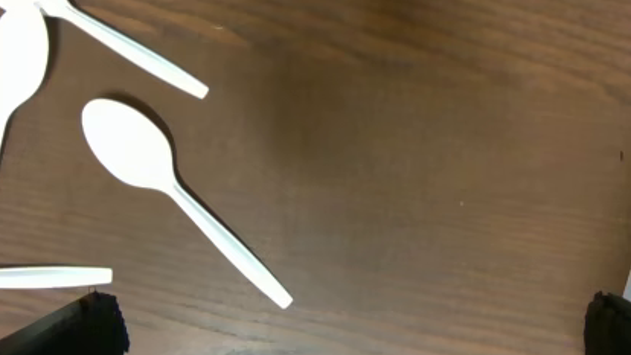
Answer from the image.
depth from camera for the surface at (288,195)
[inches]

Its depth is about 12.3 inches.

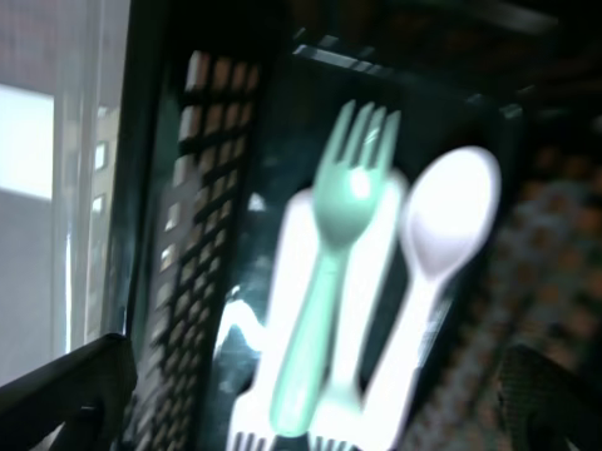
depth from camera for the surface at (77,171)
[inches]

Its depth is about 7.2 inches.

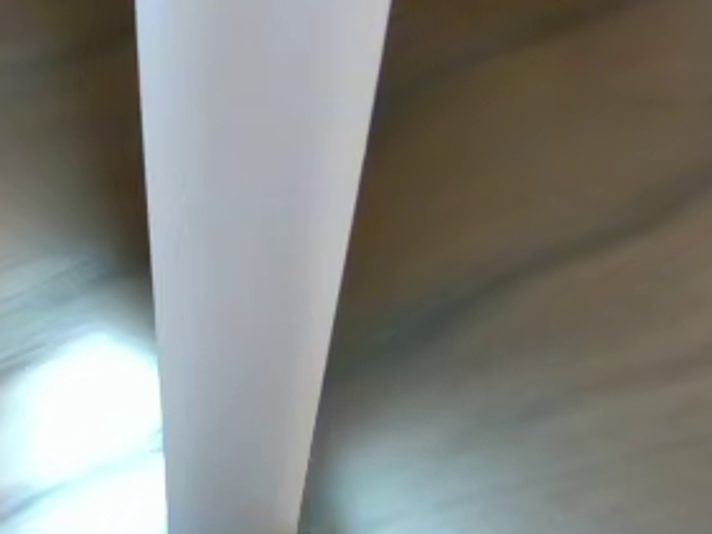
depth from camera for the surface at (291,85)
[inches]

Its depth is about 2.9 inches.

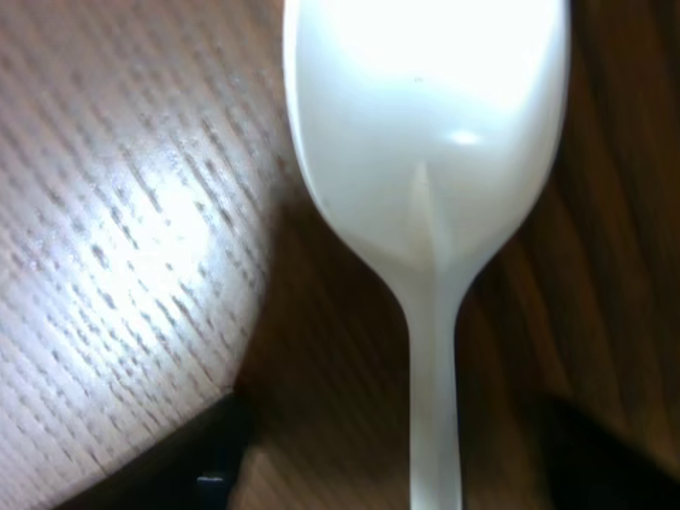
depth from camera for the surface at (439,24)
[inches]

Its depth is about 2.5 inches.

